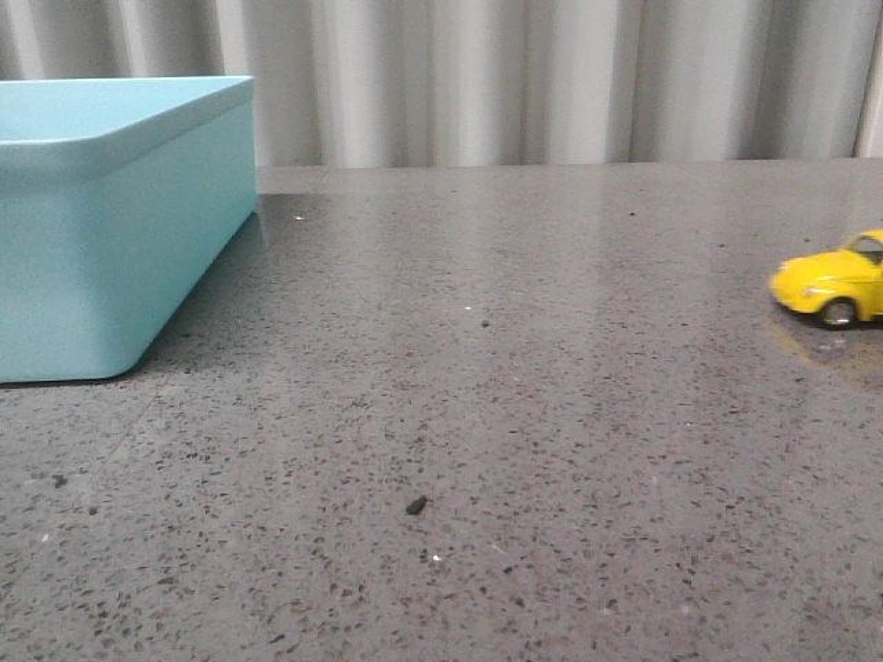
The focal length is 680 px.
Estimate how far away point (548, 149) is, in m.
0.767
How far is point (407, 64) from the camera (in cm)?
74.0
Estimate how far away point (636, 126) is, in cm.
78.8
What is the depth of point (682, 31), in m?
0.721
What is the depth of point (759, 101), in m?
0.786
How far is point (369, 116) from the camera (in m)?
0.708
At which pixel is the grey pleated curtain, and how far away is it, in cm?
(338, 82), 71.7 cm
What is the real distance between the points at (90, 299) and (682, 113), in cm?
65.8
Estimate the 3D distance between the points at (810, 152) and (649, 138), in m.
0.167
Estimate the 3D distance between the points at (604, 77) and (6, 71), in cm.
66.8
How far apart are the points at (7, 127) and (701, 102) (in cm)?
64.7
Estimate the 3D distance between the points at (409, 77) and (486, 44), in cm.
10.5
